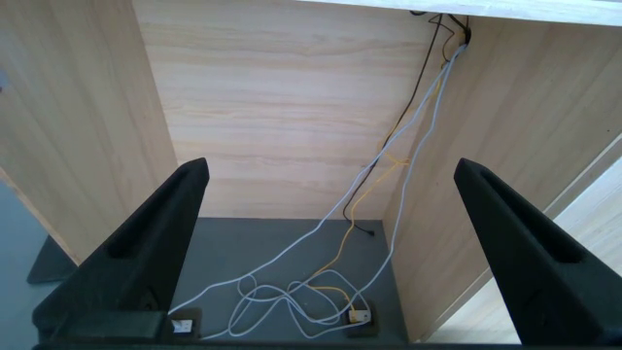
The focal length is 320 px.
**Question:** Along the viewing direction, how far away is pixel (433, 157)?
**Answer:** 34.3 inches

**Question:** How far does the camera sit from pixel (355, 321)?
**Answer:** 40.1 inches

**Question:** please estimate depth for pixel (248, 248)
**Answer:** 44.9 inches

